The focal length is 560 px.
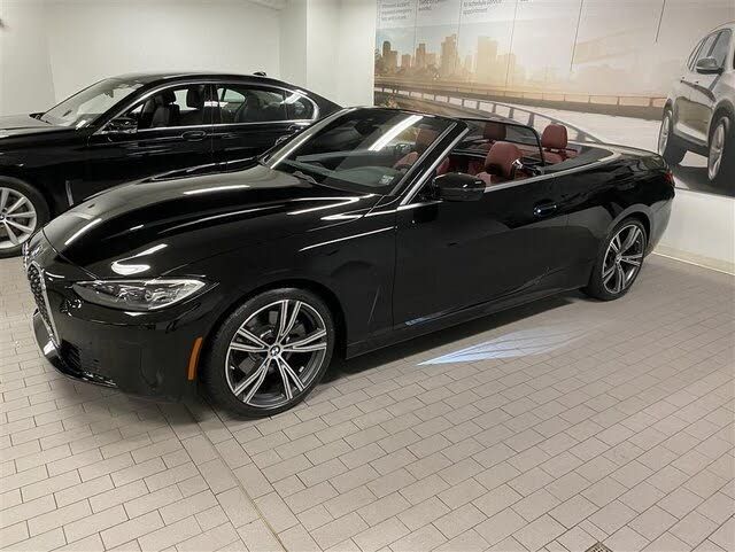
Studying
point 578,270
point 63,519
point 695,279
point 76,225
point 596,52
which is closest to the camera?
point 63,519

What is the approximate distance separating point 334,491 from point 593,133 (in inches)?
194

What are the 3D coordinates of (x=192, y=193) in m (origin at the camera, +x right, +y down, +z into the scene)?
(-0.80, -0.38, 2.54)

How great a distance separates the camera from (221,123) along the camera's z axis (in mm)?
4816

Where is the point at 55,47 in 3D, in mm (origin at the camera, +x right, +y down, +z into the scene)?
(-4408, -3231, 7871)

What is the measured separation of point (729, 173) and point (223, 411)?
4433 millimetres

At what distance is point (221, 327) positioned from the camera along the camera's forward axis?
85.5 inches

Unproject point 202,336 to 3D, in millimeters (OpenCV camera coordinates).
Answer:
(-627, 232, 2119)

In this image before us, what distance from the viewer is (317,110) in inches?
208

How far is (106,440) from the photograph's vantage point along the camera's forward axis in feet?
7.40

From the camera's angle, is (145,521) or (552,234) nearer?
(145,521)

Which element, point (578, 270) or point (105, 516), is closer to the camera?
point (105, 516)

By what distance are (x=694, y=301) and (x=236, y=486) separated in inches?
138

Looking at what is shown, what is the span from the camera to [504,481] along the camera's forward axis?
7.00 feet

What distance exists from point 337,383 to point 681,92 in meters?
4.20

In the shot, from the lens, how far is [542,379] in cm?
289

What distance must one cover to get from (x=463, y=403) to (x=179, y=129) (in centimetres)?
336

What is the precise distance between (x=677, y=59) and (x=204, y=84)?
4115 millimetres

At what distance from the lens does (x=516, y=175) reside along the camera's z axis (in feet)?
10.8

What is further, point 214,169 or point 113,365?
point 214,169

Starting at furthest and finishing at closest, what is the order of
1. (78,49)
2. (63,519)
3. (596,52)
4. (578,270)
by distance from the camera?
(78,49) → (596,52) → (578,270) → (63,519)

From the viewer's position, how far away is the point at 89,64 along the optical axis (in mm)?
8125

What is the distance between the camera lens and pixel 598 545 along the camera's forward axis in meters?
1.85
